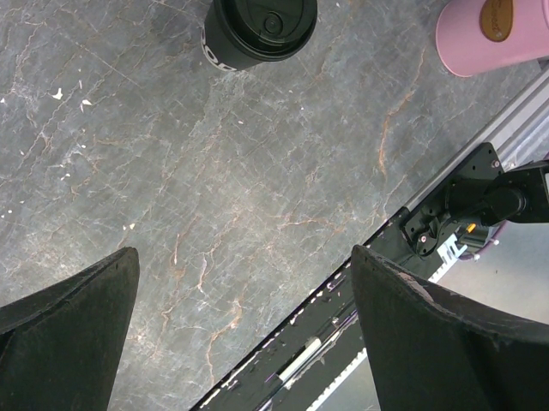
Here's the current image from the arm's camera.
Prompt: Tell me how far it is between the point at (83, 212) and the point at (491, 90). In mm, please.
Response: About 588 mm

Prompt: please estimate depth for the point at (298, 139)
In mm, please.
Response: About 446 mm

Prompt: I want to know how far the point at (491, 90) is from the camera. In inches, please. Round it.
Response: About 23 in

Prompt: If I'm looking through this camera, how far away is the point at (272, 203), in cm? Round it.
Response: About 44 cm

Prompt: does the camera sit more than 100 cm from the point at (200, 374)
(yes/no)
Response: No

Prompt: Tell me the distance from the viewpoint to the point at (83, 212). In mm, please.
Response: About 354 mm

